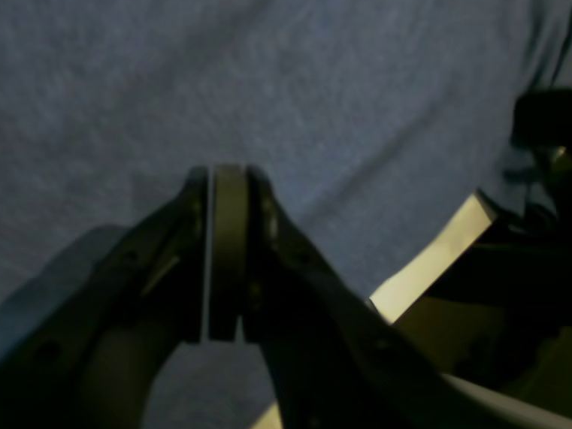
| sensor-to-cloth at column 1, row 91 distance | 12.3cm |
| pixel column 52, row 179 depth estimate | 13.4cm |
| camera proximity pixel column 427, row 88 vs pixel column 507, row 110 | pixel column 427, row 88 |
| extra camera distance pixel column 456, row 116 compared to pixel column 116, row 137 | 12.9cm |
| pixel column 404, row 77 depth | 24.3cm |
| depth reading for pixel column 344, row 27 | 21.3cm |
